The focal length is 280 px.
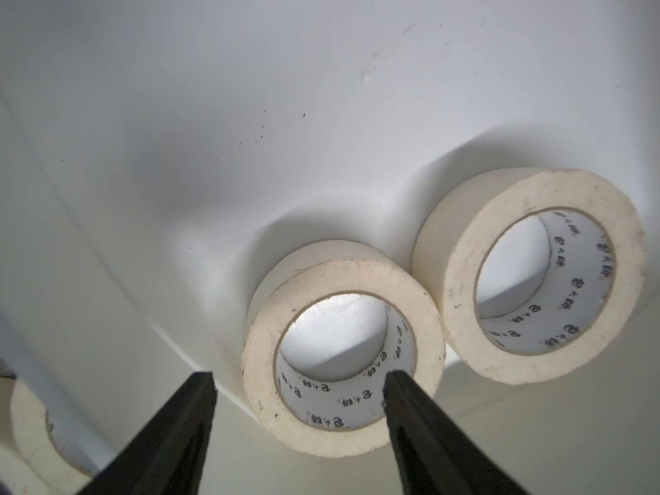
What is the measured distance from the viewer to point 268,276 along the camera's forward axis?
16.9 cm

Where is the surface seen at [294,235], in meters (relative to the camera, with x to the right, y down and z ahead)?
(-0.023, -0.007, 0.171)

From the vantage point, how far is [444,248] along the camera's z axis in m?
0.16

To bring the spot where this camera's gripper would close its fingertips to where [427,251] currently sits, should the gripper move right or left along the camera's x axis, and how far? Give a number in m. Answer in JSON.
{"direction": "right", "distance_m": 0.066}

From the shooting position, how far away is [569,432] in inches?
7.61

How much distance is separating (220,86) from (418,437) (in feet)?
0.55

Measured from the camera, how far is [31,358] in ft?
0.25

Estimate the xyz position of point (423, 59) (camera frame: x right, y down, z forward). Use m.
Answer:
(0.052, -0.099, 0.158)

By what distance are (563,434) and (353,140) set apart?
8.33 inches

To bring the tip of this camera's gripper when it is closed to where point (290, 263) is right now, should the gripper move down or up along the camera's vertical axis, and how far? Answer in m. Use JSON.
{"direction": "up", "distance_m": 0.037}

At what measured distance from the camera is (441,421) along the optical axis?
7.6cm

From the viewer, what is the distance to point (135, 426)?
0.326 ft

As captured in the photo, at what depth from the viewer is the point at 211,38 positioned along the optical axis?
137 millimetres

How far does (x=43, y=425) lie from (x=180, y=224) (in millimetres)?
127

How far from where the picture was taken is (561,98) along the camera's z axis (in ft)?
0.58

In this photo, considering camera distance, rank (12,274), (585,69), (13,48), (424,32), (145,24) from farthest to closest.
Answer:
(585,69) → (424,32) → (145,24) → (13,48) → (12,274)

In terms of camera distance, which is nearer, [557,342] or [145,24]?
[145,24]

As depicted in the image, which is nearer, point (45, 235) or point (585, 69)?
point (45, 235)

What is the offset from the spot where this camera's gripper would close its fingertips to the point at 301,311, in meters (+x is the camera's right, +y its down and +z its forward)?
(-0.005, -0.015, 0.048)

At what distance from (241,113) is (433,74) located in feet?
0.36

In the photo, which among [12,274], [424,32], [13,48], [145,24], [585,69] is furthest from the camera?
[585,69]

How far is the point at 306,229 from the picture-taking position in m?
0.17

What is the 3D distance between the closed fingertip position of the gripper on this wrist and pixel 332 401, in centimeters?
10.2

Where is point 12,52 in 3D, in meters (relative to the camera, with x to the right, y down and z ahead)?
(-0.140, -0.080, 0.102)

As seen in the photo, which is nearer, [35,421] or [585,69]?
[35,421]

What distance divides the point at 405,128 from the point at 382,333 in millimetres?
126

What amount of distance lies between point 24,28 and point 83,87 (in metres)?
0.03
